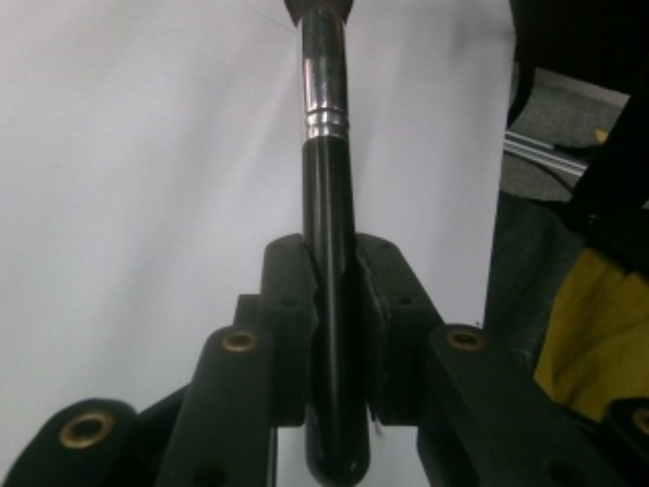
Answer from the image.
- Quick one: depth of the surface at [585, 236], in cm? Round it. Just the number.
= 34
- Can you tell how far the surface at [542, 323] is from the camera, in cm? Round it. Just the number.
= 28
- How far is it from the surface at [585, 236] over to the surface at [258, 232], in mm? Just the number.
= 265
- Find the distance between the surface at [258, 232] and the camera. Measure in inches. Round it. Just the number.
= 8
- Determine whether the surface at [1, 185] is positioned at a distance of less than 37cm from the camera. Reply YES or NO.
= YES
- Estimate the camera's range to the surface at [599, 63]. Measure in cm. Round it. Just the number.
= 120
